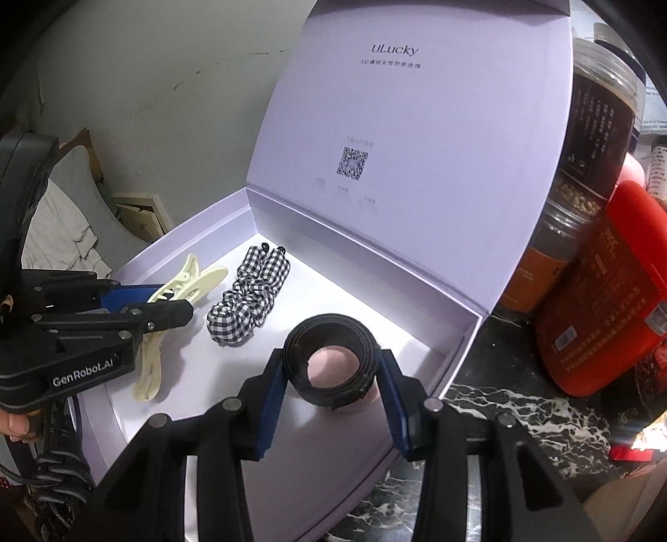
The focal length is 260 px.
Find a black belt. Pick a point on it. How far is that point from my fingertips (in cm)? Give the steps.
Where the fingertips would meet: at (333, 359), depth: about 12.9 cm
Black belt: at (325, 330), depth: about 12.2 cm
Forward = object depth - fingertip depth = 12.2 - 12.9 = -0.7 cm
Right of the fingertips: about -0.4 cm
Down from the fingertips: about -1.6 cm
Distance = sqrt(forward^2 + right^2 + down^2) = sqrt((-0.7)^2 + (-0.4)^2 + (-1.6)^2) = 1.8 cm
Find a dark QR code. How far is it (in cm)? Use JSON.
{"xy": [353, 160], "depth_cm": 14.6}
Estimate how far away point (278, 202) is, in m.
0.194
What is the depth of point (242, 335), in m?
0.168
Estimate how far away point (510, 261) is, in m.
0.104
